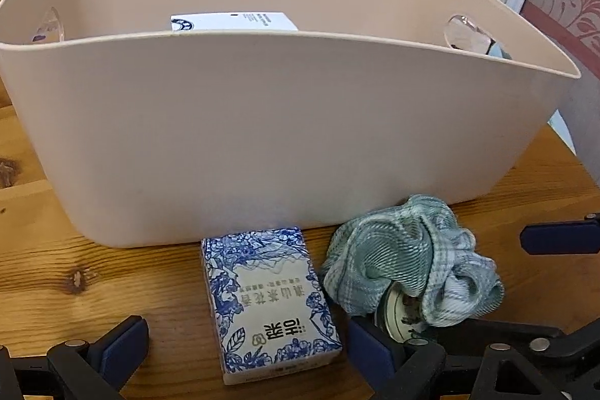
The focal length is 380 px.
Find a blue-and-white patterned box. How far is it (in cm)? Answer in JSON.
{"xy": [275, 326], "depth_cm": 14.4}
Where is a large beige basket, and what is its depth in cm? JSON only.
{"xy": [162, 136], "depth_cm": 11.5}
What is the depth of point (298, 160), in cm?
13.7
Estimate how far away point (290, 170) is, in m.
0.142
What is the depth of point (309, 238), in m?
0.195
